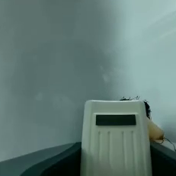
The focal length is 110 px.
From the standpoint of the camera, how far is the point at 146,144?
0.236 feet

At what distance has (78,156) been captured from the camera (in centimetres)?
7.7

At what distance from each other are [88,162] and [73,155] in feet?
0.037

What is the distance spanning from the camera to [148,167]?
0.209 ft

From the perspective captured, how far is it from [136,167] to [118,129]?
30 mm

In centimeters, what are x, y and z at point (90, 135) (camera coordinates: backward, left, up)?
(-8.2, -0.1, -3.5)

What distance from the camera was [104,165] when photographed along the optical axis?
70mm

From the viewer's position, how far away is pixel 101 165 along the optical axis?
0.070m

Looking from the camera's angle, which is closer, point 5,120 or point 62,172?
point 62,172

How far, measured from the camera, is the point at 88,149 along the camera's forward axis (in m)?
0.077

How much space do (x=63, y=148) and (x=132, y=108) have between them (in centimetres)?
6.1

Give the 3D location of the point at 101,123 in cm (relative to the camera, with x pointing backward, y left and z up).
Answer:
(-8.5, -1.0, -2.7)

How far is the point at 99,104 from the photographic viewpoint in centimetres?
9.4

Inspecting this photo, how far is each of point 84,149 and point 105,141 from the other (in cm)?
1.7

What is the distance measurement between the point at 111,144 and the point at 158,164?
0.119ft

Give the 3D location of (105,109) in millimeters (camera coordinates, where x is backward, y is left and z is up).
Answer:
(-90, -14, -17)

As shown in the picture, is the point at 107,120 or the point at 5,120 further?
the point at 5,120

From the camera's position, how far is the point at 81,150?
8.0 cm

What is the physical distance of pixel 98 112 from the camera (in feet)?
0.296
